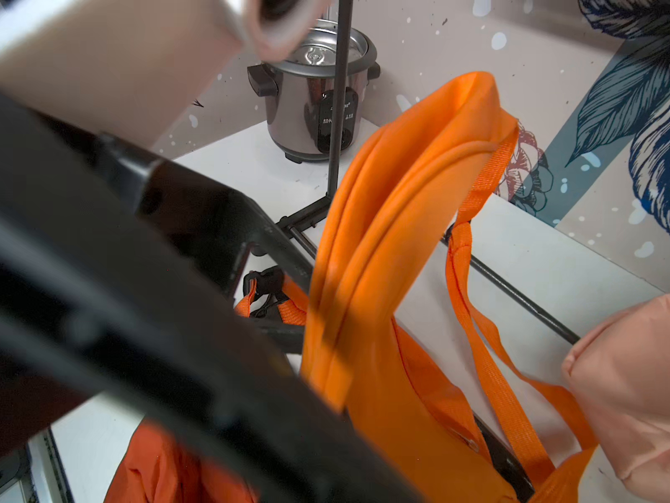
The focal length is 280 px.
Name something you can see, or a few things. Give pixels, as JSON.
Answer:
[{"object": "bag", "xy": [389, 217]}]

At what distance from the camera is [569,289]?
44.9 cm

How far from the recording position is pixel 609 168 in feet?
1.536

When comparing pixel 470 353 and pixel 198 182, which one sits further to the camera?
pixel 470 353

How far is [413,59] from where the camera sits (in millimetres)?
586

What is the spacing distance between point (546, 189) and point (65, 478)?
0.767 meters

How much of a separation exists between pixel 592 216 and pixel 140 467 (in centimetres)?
69.2

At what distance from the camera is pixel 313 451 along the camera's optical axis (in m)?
0.030

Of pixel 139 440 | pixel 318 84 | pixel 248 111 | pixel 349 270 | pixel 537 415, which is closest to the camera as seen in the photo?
pixel 349 270

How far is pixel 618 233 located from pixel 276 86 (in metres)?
0.613

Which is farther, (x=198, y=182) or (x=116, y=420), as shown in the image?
(x=116, y=420)

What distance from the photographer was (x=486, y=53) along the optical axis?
1.642 ft

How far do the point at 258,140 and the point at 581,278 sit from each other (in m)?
0.624

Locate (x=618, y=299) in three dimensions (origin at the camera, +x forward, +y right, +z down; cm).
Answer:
(44.6, 42.0, 6.7)

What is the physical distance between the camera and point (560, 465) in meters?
0.291

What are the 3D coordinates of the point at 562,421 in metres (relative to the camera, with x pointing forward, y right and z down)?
(0.336, 0.255, 0.179)

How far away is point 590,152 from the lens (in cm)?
47.4

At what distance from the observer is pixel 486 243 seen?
1.603 ft
